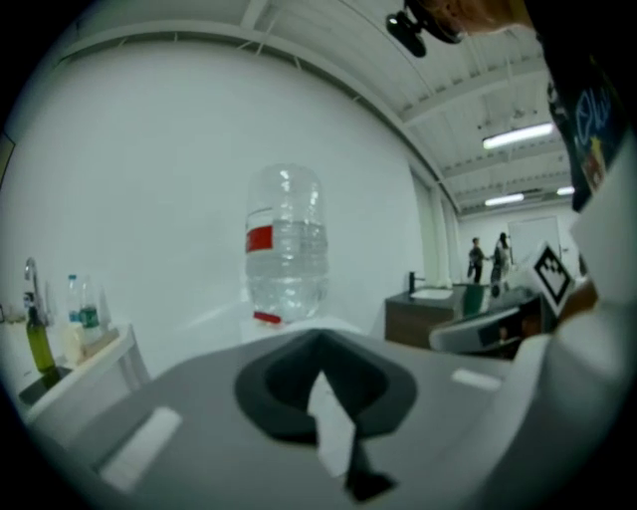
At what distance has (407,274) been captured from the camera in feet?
4.105

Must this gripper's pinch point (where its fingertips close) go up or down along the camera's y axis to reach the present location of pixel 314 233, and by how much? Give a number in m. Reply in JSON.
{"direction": "up", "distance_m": 0.106}

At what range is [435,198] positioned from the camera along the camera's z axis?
101.66 inches

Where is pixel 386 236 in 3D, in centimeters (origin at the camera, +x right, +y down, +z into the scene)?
(51.2, -13.9, 109.5)

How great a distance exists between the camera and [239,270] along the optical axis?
1.746 feet

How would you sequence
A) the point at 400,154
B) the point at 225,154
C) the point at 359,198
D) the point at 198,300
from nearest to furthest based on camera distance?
the point at 198,300 → the point at 225,154 → the point at 359,198 → the point at 400,154

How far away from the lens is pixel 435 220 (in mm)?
2594

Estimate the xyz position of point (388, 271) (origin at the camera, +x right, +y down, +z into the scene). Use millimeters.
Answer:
(517, 127, 1073)

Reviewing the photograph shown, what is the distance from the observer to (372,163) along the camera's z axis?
111.6 centimetres

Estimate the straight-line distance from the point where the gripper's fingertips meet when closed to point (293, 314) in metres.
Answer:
0.264

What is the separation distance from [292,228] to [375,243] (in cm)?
80.5

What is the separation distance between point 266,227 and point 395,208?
1251 millimetres

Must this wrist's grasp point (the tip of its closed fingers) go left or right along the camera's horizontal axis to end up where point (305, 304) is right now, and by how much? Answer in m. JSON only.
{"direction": "left", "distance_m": 0.045}

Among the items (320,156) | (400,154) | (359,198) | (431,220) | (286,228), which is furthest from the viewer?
(431,220)

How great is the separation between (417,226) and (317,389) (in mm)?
1763

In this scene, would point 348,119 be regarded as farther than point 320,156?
Yes

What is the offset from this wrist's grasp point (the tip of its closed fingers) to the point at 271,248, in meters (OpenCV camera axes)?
(-0.119, -0.067, 0.222)

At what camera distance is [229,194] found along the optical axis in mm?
531

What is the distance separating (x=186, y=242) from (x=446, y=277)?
351.1 cm

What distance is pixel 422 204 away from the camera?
2224 mm

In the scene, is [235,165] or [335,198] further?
[335,198]

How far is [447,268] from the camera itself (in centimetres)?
239.4

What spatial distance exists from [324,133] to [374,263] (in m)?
0.939

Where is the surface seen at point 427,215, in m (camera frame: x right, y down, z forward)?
(1.942, -0.706, 2.338)

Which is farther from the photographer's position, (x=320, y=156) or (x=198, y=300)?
(x=320, y=156)

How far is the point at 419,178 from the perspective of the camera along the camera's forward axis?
7.703 ft

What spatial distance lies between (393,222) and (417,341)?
0.918 meters
